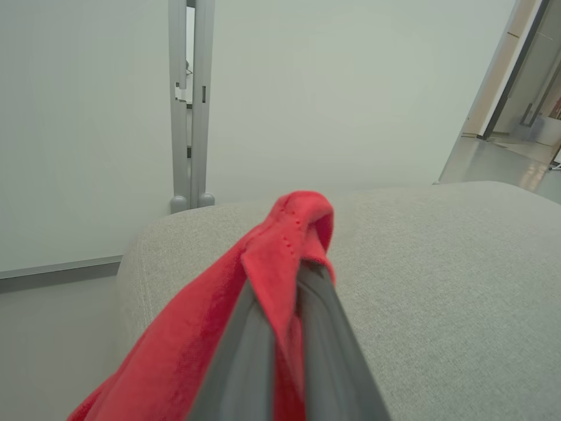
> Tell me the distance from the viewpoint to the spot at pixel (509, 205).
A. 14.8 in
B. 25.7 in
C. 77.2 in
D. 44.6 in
B
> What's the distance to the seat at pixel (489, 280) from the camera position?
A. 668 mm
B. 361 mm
B
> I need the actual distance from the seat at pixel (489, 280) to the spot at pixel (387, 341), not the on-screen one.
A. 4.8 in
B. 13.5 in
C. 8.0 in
C
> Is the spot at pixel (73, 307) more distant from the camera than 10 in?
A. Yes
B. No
A
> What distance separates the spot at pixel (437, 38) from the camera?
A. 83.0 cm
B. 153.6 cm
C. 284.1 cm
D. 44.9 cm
A
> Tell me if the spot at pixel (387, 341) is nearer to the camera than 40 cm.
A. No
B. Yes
B
